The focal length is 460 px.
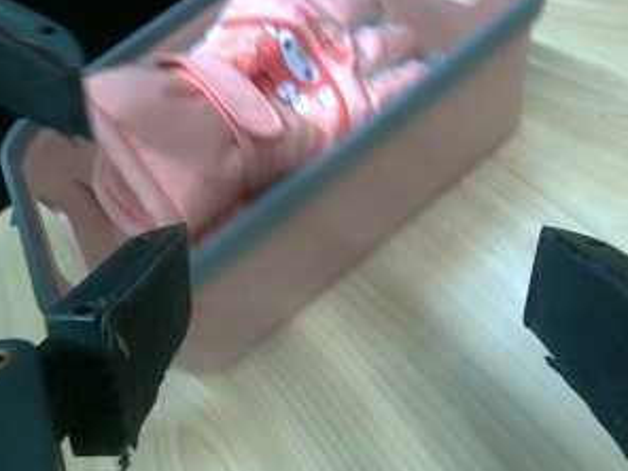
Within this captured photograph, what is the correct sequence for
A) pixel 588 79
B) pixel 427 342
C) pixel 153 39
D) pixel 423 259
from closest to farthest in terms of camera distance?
pixel 427 342 < pixel 423 259 < pixel 588 79 < pixel 153 39

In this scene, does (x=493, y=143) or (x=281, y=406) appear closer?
(x=281, y=406)

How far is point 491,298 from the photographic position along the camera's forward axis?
21.8cm

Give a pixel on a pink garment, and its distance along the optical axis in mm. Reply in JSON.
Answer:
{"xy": [215, 96], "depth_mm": 200}

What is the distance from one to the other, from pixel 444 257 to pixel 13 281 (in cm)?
30.7

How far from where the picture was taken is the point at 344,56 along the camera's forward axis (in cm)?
21.6

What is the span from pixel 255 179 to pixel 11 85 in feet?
0.359

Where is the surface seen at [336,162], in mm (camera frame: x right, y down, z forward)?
(9, -29, 182)

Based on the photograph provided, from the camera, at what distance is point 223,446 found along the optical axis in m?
0.221

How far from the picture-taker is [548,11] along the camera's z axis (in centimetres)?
31.4

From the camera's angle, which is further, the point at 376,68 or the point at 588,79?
the point at 588,79

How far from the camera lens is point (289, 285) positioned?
0.738ft

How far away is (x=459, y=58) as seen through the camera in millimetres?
187

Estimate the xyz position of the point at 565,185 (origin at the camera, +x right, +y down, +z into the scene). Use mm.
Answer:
(130, -26, 238)

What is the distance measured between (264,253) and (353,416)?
8.5 cm

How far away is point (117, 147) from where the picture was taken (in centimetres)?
18.9

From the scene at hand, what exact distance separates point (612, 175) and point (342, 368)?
167 millimetres

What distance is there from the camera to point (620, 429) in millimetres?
72
